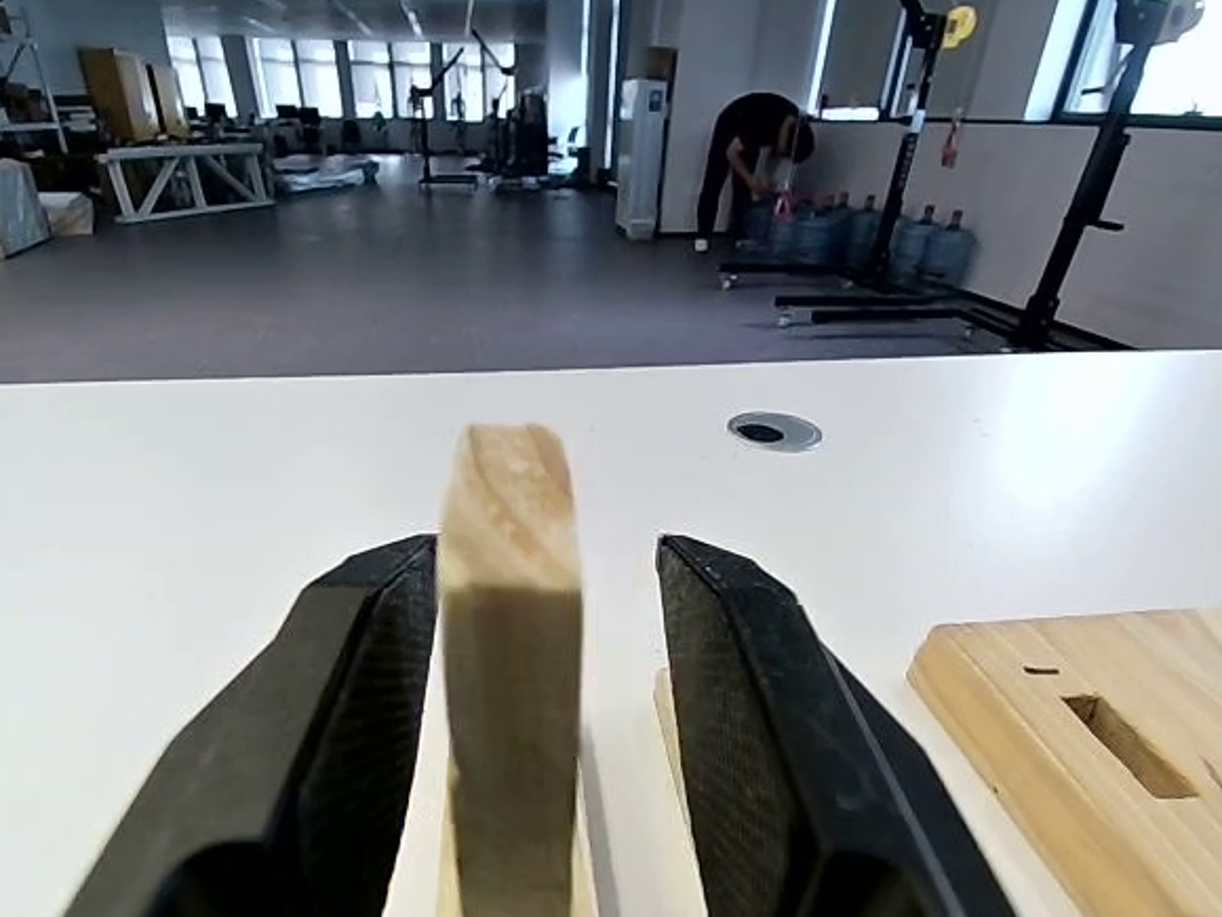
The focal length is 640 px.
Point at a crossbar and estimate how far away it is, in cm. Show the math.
Location: (510, 644)
Edge pixels: (446, 695), (578, 689)
Apparent span = √((578 - 446)² + (695 - 689)²) = 132 px
Real span ≈ 1.5 cm
Depth = focal length · real span / apparent span = 640 · 1.5 / 132 = 7.3 cm
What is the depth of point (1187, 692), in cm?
19.1
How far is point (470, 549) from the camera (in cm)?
7.2
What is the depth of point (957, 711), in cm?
20.6
